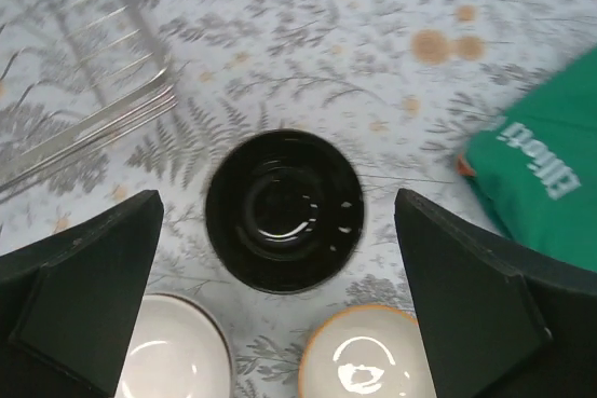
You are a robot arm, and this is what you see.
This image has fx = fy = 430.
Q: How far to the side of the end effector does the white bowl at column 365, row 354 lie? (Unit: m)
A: right: 0.07
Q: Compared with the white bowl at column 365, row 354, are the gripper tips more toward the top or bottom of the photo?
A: top
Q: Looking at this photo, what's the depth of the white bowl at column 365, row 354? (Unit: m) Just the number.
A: 0.37
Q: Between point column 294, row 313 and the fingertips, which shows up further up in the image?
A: the fingertips
